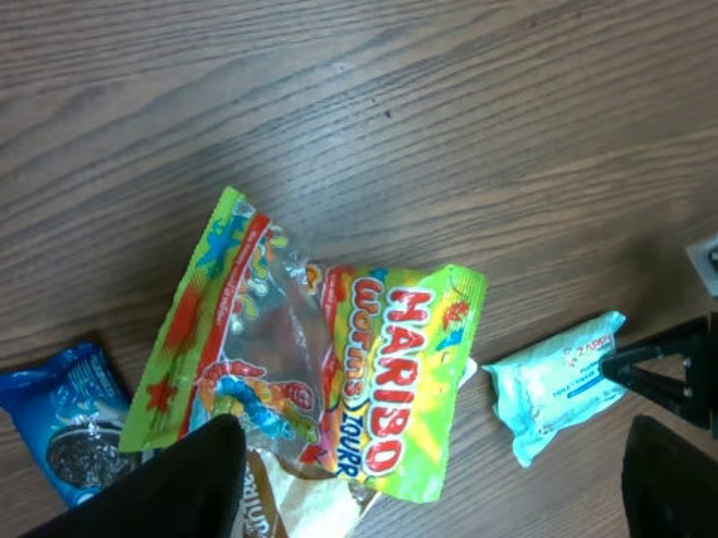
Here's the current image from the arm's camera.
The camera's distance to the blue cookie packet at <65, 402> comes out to 10.6 in.
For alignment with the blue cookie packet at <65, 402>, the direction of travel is left.
